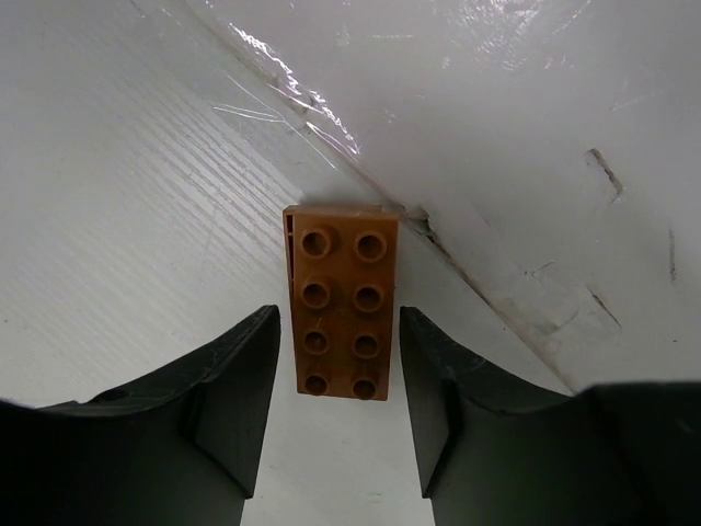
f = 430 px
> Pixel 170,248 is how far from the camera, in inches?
Approx. 6.3 inches.
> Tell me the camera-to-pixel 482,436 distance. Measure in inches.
Approx. 2.4 inches.
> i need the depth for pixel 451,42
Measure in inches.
Approx. 4.8 inches.
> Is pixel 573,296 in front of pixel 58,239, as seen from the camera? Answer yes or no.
Yes.
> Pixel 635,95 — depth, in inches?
Approx. 4.7 inches.
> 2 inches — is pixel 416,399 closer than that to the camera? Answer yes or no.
No.
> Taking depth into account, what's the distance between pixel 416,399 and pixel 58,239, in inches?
Approx. 5.8 inches.
